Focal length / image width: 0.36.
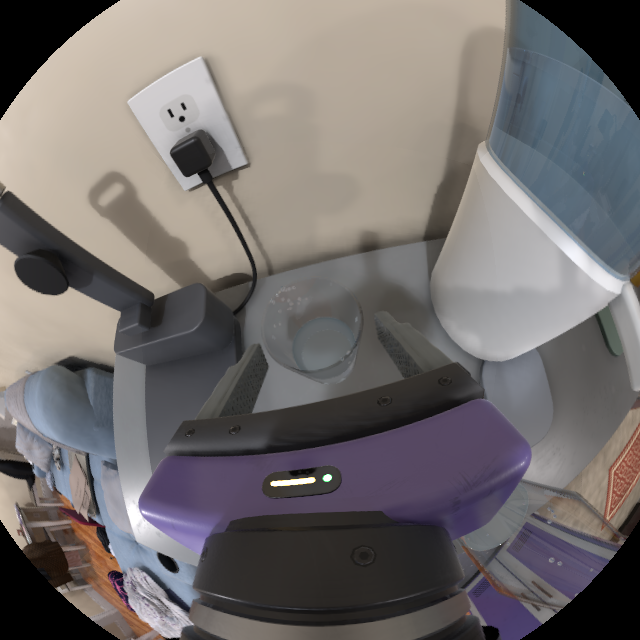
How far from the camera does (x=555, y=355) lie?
19.6 cm

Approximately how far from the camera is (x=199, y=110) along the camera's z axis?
4.14 inches

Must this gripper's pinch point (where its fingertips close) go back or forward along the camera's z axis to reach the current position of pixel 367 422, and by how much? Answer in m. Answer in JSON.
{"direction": "back", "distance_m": 0.127}

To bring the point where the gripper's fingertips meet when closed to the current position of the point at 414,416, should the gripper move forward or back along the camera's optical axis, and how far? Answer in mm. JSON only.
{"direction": "back", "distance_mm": 131}

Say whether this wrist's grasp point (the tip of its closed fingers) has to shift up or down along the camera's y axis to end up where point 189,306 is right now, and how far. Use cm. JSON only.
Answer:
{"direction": "up", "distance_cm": 3.2}

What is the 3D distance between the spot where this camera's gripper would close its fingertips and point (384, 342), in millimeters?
54

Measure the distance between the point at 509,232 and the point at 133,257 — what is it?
0.39m

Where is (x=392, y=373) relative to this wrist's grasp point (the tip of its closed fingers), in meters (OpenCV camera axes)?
(0.080, 0.041, 0.051)

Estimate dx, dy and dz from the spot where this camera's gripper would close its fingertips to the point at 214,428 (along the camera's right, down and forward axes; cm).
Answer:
(-3.8, 2.1, -11.5)

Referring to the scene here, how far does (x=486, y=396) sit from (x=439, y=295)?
0.13 meters

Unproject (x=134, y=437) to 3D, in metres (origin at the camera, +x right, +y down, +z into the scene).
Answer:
(-0.301, 0.190, 0.246)

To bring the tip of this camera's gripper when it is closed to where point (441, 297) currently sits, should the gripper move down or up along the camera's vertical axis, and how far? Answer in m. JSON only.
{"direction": "up", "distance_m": 0.042}

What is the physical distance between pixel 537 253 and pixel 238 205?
0.26m

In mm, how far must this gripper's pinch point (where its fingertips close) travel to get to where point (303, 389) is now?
87

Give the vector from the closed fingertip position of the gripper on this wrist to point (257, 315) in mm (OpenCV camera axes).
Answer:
(-81, -24, 106)

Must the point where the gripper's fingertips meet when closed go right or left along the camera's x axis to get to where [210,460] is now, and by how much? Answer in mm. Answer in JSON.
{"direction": "left", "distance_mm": 32}

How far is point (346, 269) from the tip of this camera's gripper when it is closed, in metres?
0.14

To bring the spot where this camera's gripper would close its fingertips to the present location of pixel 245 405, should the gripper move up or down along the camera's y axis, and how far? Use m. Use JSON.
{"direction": "down", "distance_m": 0.034}

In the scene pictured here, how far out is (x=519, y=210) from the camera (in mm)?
83

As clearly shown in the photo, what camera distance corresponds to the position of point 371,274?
0.29 metres
